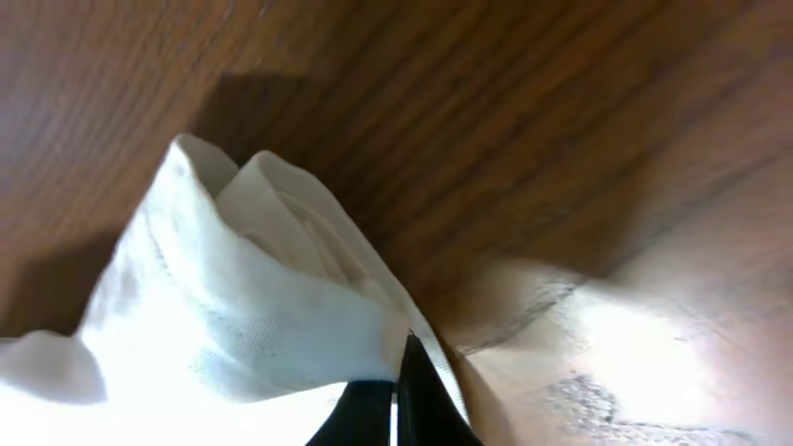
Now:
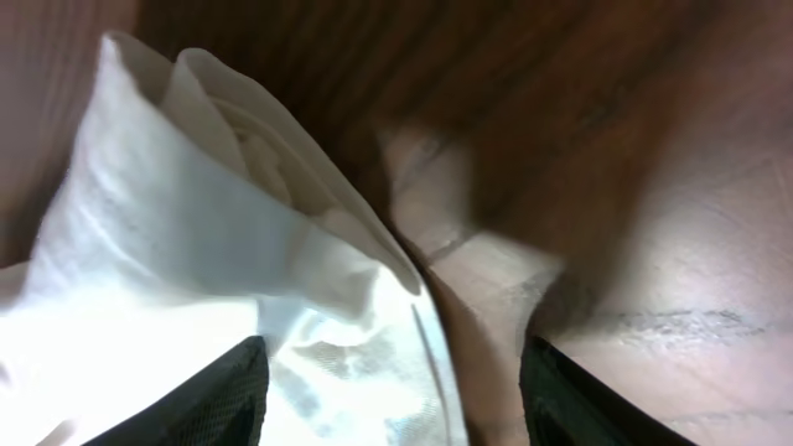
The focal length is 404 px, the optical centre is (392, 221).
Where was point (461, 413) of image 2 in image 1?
out of view
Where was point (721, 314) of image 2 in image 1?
[736, 434]
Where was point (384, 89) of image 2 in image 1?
[440, 207]
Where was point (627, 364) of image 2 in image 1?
out of view
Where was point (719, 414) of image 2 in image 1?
out of view
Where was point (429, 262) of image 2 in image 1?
[462, 356]
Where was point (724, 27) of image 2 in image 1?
[744, 200]
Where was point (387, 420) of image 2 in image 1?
out of view
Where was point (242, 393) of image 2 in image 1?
on the gripper
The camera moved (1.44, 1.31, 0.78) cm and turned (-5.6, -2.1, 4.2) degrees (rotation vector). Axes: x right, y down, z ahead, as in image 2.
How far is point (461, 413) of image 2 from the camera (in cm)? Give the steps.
Match in image 1: out of view, so can't triangulate
Depth ≈ 11.8 cm
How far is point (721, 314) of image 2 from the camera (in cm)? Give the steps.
Match in image 1: (736, 434)
Lens distortion: small
Corrected for the turn = (736, 434) rotated by (5.6, 2.1, -4.2) degrees = (760, 366)
Parallax in y = 366 - 314 = 52 px
Pixels from centre = 366 - 221 = 145 px
Depth = (focal length × move down - pixels from centre × move ahead) / parallax = (404 × 1.31 - 145 × 0.78) / 52 = (529.24 - 113.1) / 52 = 416.14 / 52 = 8.0 cm
